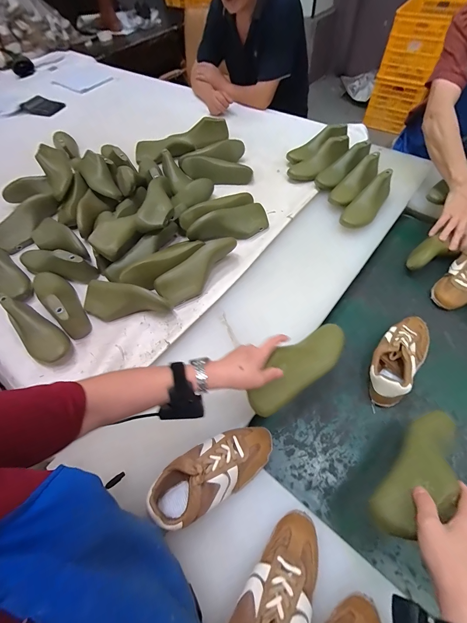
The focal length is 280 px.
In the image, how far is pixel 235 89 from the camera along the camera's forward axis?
1.192 m

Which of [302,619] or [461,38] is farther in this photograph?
[461,38]

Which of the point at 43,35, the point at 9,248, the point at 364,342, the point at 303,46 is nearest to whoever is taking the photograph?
the point at 364,342

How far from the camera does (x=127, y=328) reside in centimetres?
64.2

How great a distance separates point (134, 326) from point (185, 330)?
122mm

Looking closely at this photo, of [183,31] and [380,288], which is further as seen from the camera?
[183,31]

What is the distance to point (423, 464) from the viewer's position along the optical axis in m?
0.388

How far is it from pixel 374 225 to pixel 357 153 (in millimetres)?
259

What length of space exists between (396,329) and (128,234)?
0.672m

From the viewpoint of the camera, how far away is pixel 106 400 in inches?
14.44

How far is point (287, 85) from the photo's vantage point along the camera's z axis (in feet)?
4.122

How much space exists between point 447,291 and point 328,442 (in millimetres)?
475

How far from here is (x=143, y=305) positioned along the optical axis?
639mm

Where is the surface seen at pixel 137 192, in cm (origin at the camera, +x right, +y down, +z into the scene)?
(-29.4, -36.4, 84.3)

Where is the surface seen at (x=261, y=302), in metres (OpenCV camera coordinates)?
(0.069, -0.023, 0.678)

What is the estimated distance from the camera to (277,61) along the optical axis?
114.9 centimetres

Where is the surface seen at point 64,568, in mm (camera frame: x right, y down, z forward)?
(-110, 167, 179)

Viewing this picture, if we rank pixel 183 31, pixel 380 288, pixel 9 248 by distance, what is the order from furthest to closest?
pixel 183 31 > pixel 9 248 > pixel 380 288

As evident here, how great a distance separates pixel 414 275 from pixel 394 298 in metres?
0.109

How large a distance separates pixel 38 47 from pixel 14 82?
239 mm

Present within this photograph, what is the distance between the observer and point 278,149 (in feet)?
3.840

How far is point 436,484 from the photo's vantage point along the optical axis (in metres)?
0.364

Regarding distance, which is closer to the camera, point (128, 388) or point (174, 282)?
point (128, 388)
